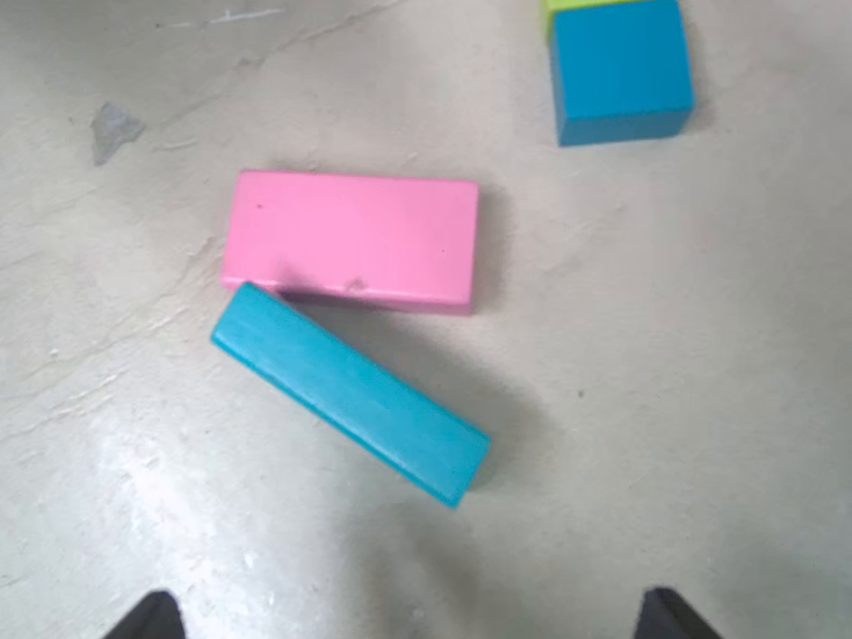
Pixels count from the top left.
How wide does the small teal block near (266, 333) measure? 1.5 centimetres.
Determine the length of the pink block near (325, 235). 5.9 centimetres.
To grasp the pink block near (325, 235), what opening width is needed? 2.8 centimetres.
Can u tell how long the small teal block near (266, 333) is 6.3 centimetres.
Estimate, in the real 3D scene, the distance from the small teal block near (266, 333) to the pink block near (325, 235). 2.6 centimetres.
